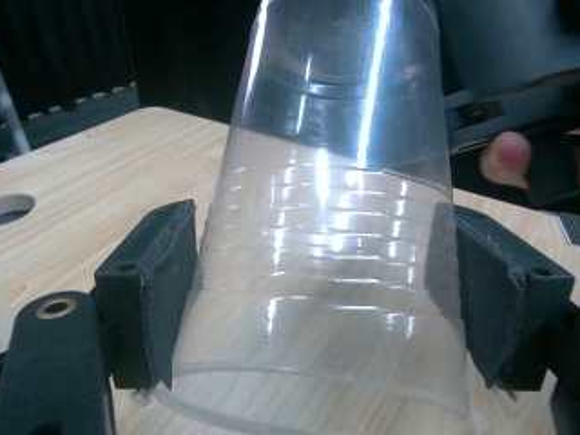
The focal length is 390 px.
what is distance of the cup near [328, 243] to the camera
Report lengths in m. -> About 0.064 m.
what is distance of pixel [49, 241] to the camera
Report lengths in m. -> About 0.294 m.
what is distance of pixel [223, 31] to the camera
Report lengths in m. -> About 1.183 m.
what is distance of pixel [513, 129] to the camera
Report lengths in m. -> About 0.143 m.
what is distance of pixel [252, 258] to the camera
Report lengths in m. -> About 0.067 m.
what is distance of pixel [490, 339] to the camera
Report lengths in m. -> About 0.072 m.
